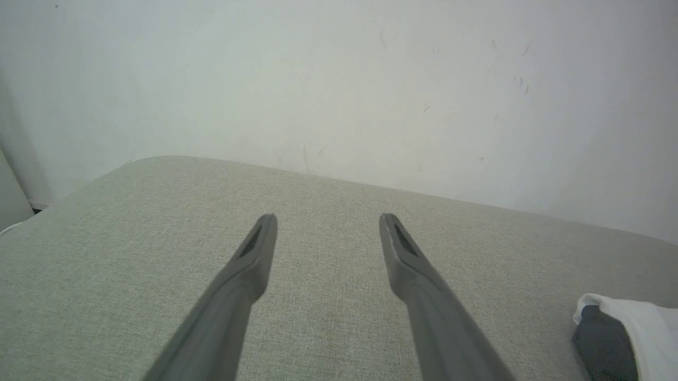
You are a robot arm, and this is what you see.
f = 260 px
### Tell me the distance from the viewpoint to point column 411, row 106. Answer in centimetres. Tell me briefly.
Estimated at 53.2 centimetres.

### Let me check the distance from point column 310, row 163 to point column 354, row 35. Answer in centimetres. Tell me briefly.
roughly 28.2 centimetres

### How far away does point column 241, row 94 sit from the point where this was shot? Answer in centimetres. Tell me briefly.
It's roughly 54.9 centimetres from the lens.

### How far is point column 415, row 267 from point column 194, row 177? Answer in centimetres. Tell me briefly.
Looks like 40.0 centimetres.

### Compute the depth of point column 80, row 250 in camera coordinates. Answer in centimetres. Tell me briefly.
The camera is 24.0 centimetres from point column 80, row 250.

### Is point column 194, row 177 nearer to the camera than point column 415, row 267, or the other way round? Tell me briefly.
Closer: point column 415, row 267

